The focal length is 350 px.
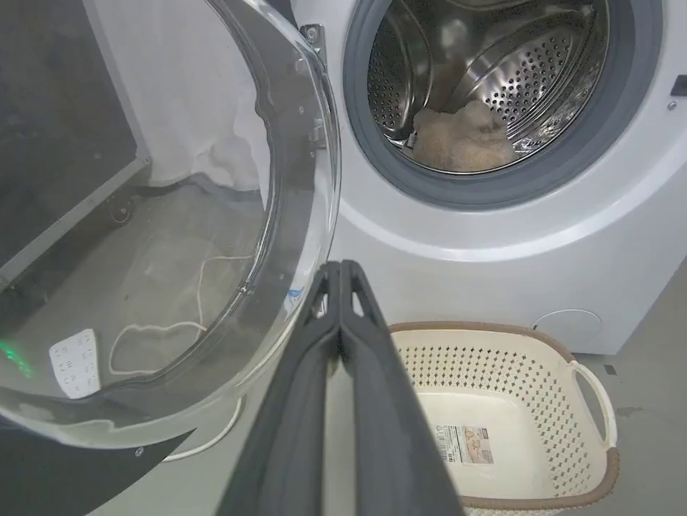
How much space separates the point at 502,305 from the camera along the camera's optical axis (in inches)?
22.60

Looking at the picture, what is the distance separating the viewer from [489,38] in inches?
26.20

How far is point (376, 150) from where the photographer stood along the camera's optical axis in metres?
0.46

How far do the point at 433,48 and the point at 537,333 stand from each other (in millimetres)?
577

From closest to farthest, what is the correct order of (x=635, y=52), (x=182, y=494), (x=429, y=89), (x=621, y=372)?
(x=635, y=52), (x=182, y=494), (x=621, y=372), (x=429, y=89)

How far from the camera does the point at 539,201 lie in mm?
468

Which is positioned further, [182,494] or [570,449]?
[182,494]

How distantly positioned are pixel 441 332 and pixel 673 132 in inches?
15.21

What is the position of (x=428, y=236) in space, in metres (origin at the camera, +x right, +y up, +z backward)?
(0.129, 0.032, -0.530)

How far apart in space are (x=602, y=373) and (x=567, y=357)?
0.750 ft

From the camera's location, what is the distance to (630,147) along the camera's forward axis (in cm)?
40.5

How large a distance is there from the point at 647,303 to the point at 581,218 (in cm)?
19.9

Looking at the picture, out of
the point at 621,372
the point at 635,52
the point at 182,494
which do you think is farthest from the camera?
the point at 621,372

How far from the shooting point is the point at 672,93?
0.36 metres

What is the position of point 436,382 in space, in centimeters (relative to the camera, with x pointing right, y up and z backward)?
(16.1, -21.5, -60.7)

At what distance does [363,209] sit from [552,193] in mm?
256

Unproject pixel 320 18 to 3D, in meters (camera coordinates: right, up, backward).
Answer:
(-0.025, 0.264, -0.374)

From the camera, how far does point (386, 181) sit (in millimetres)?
488

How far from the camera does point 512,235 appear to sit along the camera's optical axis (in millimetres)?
506

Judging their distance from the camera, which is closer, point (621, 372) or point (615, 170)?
point (615, 170)

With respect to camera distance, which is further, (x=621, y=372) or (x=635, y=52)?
(x=621, y=372)

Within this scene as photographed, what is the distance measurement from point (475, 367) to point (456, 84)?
22.33 inches

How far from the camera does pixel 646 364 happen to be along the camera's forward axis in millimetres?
630
